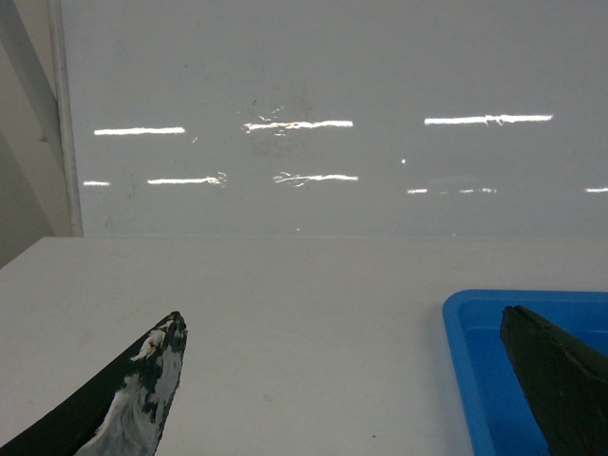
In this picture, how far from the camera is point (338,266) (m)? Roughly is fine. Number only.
0.47
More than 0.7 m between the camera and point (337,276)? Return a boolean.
False
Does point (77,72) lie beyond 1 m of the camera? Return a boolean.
False
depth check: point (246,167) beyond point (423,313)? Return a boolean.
True
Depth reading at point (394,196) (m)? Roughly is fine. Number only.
0.52
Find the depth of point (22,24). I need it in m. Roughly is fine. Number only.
0.51
